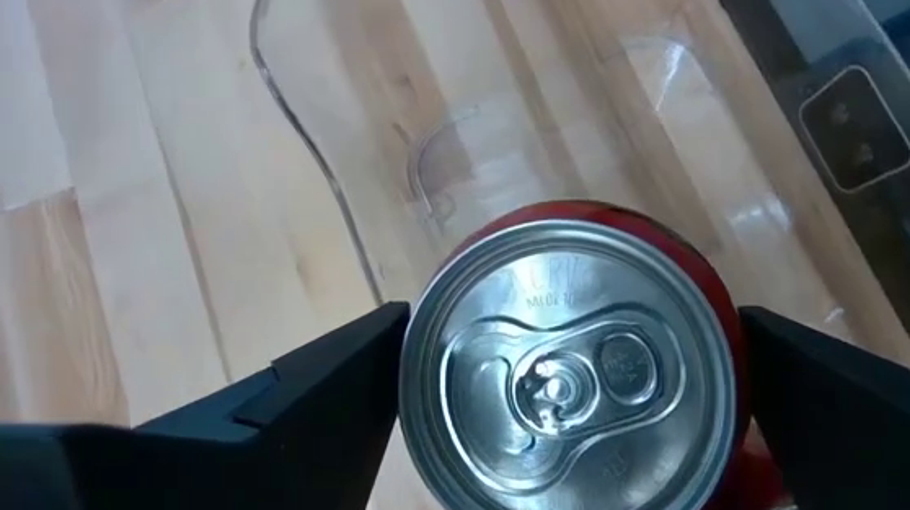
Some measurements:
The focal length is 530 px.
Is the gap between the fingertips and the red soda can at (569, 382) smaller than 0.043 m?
Yes.

